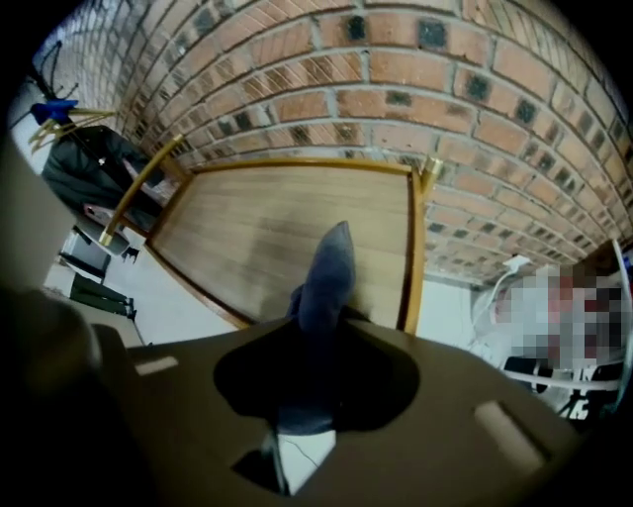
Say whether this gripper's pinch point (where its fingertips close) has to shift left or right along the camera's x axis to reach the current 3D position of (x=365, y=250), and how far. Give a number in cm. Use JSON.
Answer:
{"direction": "right", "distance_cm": 6.5}

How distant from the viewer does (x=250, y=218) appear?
0.237m

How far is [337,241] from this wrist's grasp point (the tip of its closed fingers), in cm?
6.3

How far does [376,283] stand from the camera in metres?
0.152

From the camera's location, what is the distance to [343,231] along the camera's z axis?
4.62 inches

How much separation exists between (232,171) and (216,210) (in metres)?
0.124

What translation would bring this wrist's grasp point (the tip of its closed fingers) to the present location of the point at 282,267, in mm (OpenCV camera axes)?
(-36, -29, 80)

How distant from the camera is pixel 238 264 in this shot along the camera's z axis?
0.204 meters

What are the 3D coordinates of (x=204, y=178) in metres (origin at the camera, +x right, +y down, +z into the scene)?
(-0.329, -0.206, 0.355)

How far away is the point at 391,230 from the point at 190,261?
0.337 m

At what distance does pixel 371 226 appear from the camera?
0.184 m

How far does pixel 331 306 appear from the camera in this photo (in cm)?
9.1

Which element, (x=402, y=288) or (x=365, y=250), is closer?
(x=402, y=288)

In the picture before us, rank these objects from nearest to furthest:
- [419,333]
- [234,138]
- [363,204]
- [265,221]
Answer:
[363,204] < [265,221] < [234,138] < [419,333]

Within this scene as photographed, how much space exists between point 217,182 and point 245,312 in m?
0.334

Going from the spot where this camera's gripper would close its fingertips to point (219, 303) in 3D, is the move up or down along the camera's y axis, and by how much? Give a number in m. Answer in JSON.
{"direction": "down", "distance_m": 0.024}

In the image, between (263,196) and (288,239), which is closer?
(288,239)

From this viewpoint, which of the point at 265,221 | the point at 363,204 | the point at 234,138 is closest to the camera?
the point at 363,204

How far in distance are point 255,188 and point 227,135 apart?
22.5 centimetres

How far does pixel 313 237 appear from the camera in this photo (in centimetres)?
19.5

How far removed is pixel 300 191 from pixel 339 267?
0.179 meters

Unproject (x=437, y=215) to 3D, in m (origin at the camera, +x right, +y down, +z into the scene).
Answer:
(0.321, -0.089, 0.326)

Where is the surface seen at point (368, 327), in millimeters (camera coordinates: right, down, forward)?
(30, 44, 76)

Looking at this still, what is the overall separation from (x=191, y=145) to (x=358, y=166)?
0.558 m

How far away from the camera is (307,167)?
0.260 metres

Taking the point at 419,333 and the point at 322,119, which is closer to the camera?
the point at 322,119

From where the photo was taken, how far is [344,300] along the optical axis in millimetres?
97
